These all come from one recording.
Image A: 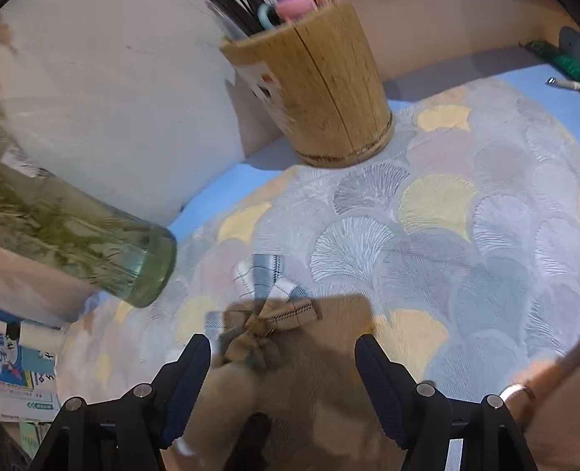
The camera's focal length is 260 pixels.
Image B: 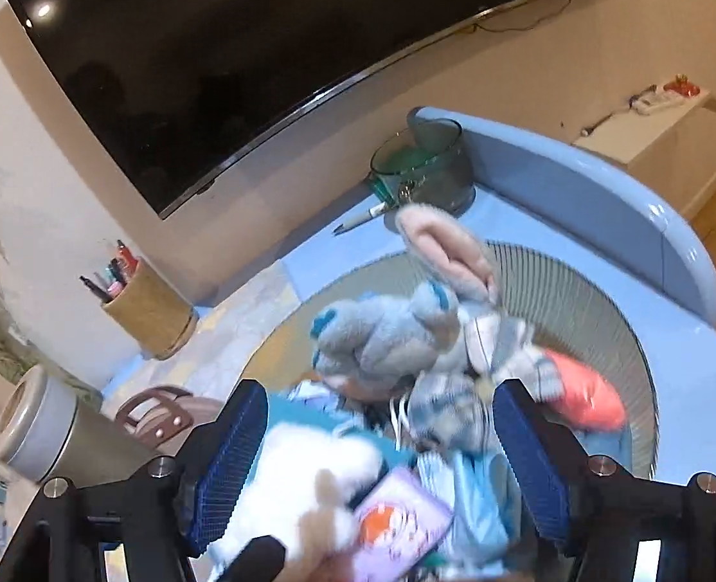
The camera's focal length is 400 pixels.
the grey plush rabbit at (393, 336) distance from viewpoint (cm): 20.3
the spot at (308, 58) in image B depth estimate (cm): 37.3
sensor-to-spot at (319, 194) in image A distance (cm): 18.1
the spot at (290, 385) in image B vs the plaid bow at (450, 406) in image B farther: spot at (290, 385) in image B
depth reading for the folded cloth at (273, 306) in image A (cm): 15.0
